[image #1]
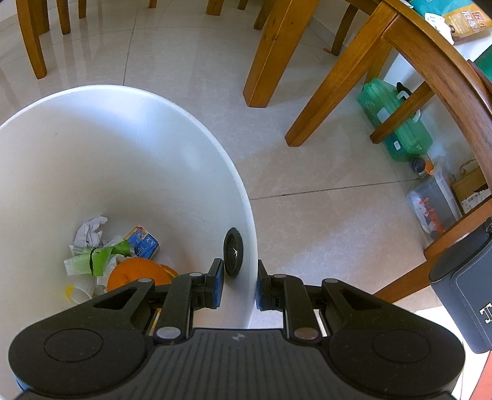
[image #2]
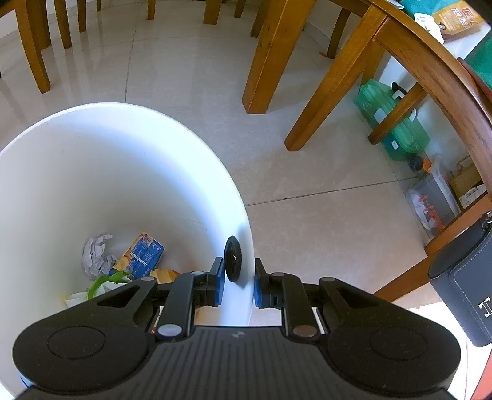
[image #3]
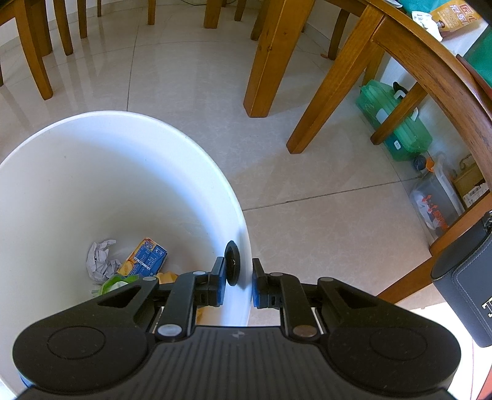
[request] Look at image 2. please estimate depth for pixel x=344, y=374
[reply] The depth is 3.9 cm.
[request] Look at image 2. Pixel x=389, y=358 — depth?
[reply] It's 4.0 cm away.
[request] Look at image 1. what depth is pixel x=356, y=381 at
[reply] It's 3.2 cm away.
